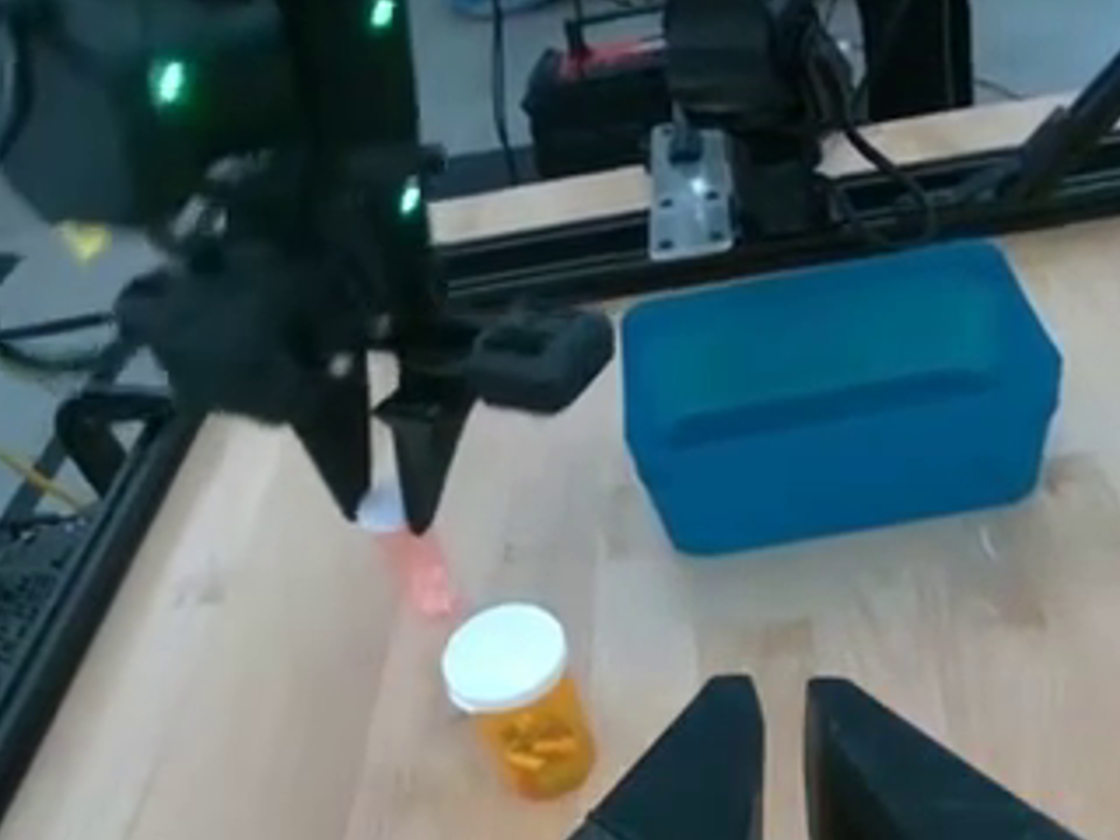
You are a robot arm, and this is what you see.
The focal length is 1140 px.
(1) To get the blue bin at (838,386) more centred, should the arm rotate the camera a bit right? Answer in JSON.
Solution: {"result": "yes"}
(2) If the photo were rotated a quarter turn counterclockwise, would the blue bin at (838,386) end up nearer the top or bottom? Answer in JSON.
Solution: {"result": "top"}
